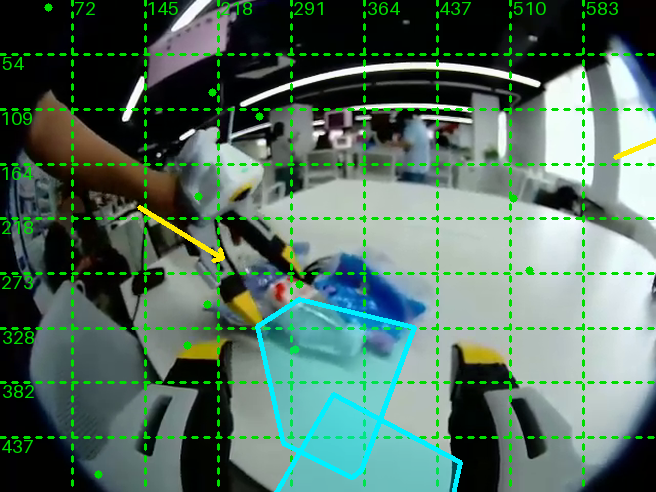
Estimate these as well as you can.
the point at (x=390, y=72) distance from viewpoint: 12.1 ft
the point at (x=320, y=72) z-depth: 10.5 ft
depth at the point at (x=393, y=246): 1.4 ft
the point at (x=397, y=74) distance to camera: 12.0 ft
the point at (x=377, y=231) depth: 1.7 ft
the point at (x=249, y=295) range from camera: 0.7 ft
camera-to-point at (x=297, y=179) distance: 11.0 ft
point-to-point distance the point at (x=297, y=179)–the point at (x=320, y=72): 7.8 ft
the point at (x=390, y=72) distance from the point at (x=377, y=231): 17.3 ft
